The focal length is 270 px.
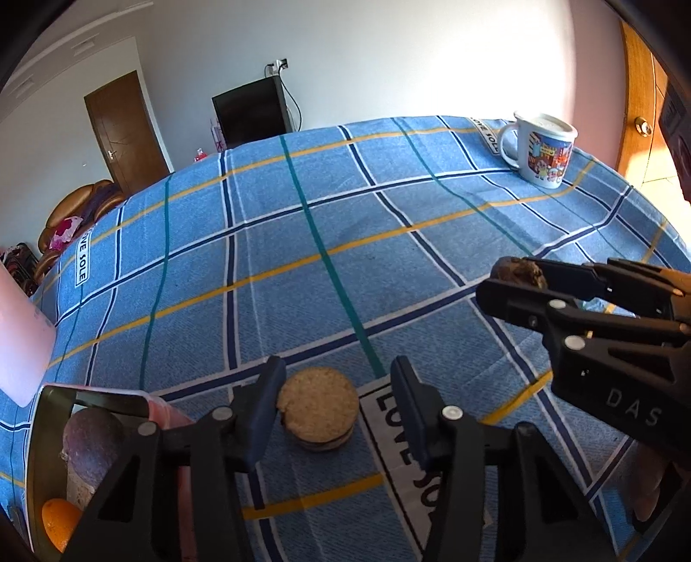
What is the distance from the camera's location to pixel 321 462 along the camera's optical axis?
0.10m

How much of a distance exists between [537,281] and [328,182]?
0.737 feet

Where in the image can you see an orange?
(58, 515)

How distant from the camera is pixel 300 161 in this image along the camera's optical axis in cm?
27.0

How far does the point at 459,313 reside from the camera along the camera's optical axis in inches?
5.93

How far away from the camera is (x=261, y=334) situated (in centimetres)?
15.7

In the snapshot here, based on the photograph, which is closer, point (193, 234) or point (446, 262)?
point (446, 262)

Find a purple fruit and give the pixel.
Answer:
(93, 437)

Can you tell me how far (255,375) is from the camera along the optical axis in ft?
0.46

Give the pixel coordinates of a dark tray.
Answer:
[41, 437]

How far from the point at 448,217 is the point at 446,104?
1004 mm

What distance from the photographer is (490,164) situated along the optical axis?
0.956 ft

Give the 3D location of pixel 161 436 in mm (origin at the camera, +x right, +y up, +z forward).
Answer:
(-56, -45, 61)

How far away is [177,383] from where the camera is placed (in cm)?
13.9

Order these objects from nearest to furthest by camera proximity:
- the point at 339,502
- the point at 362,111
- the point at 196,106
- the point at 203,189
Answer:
1. the point at 339,502
2. the point at 203,189
3. the point at 362,111
4. the point at 196,106

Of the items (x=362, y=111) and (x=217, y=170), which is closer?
(x=217, y=170)

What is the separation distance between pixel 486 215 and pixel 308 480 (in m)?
0.25

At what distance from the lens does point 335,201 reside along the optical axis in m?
0.25

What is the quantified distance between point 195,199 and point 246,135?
1610 mm

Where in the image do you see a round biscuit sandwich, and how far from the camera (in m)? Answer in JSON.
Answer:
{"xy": [318, 407], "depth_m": 0.095}

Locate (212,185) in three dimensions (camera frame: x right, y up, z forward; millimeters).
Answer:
(-143, 125, 257)
